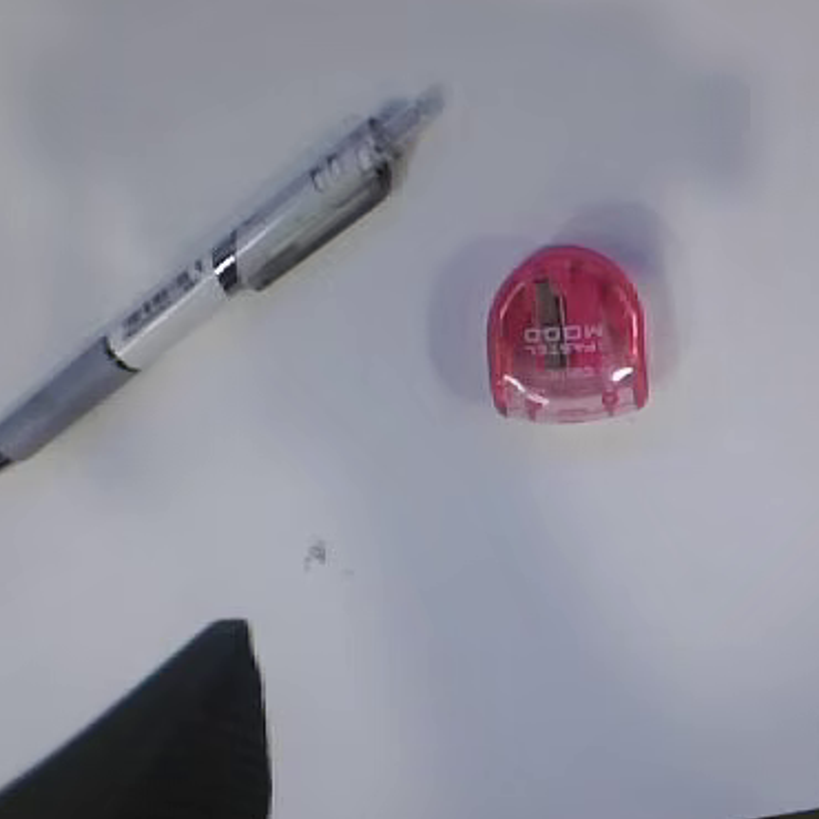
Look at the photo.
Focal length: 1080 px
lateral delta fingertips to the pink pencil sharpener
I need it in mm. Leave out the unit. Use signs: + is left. -8
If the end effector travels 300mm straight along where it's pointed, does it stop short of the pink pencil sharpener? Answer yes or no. no
